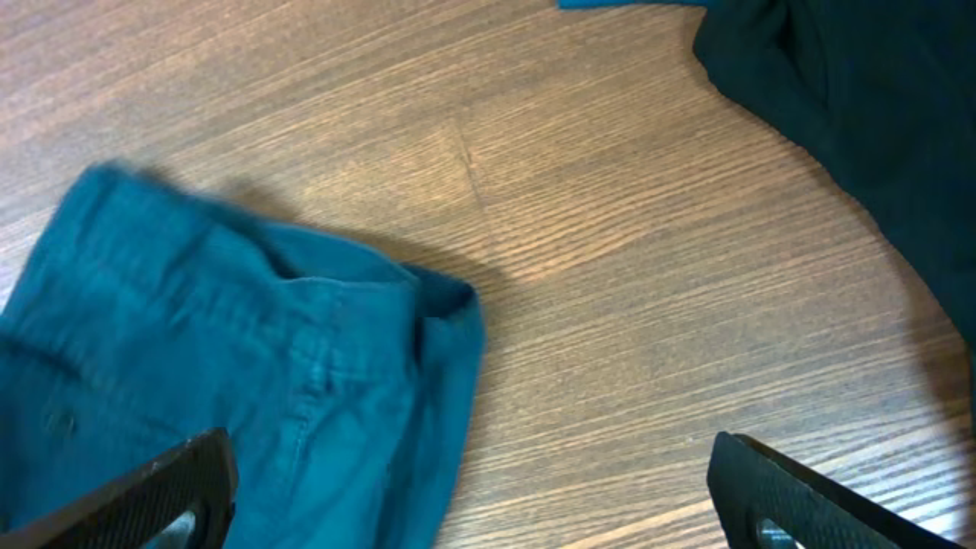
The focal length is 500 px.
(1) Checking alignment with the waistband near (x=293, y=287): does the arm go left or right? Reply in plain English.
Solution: To grasp the waistband, the jaws have to slide left.
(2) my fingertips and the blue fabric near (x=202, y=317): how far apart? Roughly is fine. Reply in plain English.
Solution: The separation between the fingertips and the blue fabric near (x=202, y=317) measures 0.23 m.
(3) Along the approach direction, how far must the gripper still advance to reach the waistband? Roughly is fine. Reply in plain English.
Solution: The forward distance from the fingertips along the gripper's axis to the waistband is 0.16 m.
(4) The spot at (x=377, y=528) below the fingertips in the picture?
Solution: Yes.
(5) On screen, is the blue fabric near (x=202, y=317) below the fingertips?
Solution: No.
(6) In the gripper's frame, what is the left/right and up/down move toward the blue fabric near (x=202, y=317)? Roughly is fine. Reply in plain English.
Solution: Aligning the claw with the blue fabric near (x=202, y=317) in gripper coordinates takes 0.15 m left and 0.06 m down.
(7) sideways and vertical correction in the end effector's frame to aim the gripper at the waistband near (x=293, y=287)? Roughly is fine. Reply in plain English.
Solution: In the gripper frame, pointing the fingers straight at the waistband near (x=293, y=287) calls for a shift of 0.10 m left and 0.04 m down.
